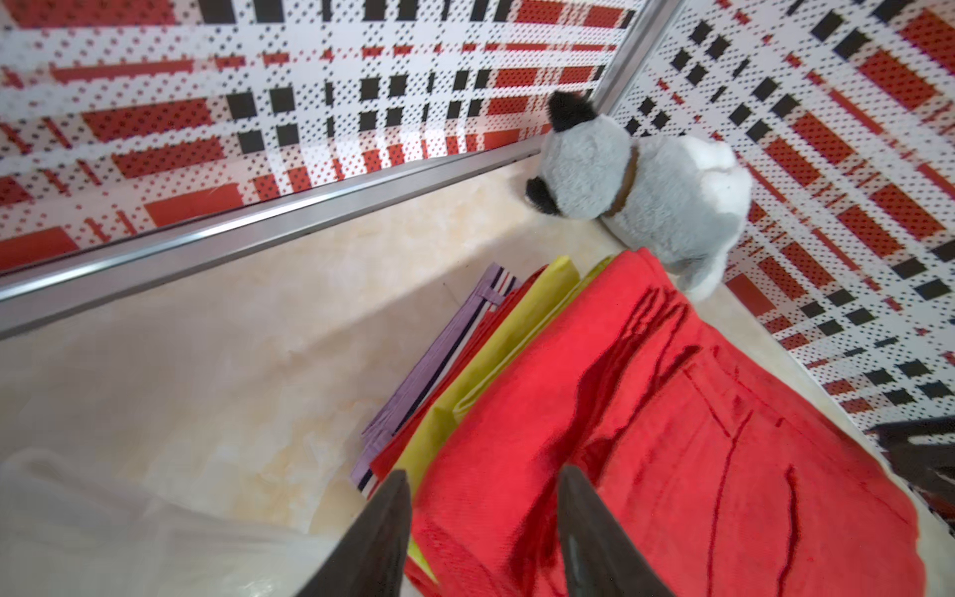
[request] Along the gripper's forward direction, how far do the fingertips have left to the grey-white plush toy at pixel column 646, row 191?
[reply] about 311 millimeters
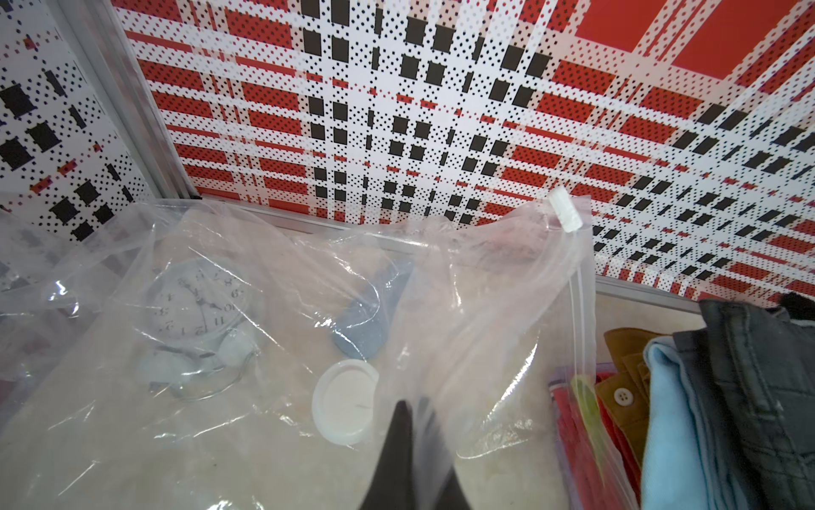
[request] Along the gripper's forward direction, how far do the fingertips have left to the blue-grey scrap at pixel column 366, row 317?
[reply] about 238 millimeters
